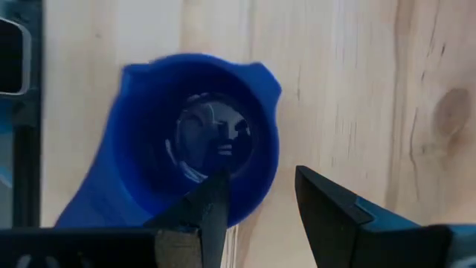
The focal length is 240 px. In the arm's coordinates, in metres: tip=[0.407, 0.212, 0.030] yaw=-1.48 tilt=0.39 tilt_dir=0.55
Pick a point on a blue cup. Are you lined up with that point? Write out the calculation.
Blue cup: at (190, 127)
Spot straight below the gripper: (266, 175)
Error right in the image ≈ -0.046 m
Error up in the image ≈ 0.021 m
Image right, in the arm's axes = (cos(yaw), sin(yaw)) = (cos(-1.48), sin(-1.48)) = (0.091, -0.996)
Image up, in the arm's axes = (-sin(yaw), cos(yaw)) = (0.996, 0.091)
Move = error right · image right + error up · image up = -0.046 · (0.091, -0.996) + 0.021 · (0.996, 0.091) = (0.017, 0.048) m
Target = tip + move = (0.407, 0.212) + (0.017, 0.048) = (0.424, 0.260) m
Distance to move = √(0.017² + 0.048²) = 0.051 m
Lined up (within 0.02 m)? 0.051 ≥ 0.02, so no
